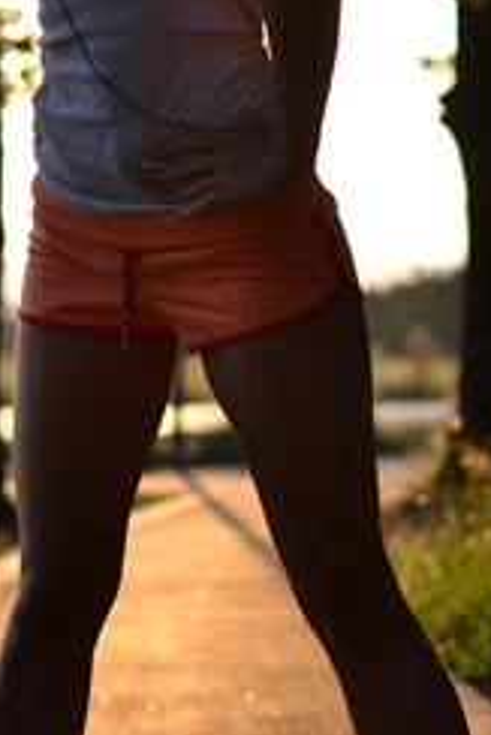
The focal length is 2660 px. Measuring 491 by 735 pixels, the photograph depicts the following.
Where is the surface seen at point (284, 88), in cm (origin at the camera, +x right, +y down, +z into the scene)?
(5, -36, 341)

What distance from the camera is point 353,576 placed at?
363cm

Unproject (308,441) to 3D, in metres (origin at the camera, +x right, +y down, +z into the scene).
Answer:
(0.08, 0.10, 3.54)

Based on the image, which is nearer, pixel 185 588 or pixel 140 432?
pixel 140 432

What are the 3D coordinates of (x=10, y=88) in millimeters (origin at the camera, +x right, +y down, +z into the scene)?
(-1400, -1660, 15776)

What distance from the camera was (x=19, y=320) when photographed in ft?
12.1

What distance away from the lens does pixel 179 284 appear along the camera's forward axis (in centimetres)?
358

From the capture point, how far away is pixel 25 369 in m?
3.71

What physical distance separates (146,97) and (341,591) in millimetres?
722

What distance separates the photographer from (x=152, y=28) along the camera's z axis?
352cm

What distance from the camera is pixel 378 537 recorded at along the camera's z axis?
12.0 ft

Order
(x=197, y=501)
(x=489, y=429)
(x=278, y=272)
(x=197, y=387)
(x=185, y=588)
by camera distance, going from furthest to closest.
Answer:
(x=197, y=387), (x=197, y=501), (x=489, y=429), (x=185, y=588), (x=278, y=272)

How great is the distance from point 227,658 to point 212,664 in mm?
210

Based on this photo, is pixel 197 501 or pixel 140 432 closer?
pixel 140 432

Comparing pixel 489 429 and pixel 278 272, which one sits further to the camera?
pixel 489 429

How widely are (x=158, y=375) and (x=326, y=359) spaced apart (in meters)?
0.29

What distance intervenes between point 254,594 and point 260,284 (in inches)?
349

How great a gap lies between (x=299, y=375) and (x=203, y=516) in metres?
17.3

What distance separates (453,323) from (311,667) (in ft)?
188

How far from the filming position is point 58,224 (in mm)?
3660

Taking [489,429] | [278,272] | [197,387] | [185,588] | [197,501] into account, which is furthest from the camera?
[197,387]

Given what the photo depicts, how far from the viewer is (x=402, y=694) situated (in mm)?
3691

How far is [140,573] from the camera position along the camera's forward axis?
13.9 meters
